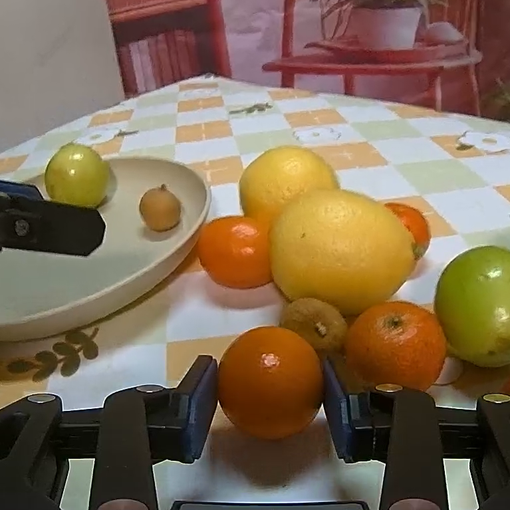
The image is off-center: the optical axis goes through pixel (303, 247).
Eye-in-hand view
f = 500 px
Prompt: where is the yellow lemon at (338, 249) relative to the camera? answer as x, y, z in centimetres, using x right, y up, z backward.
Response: (2.8, 0.0, -19.8)

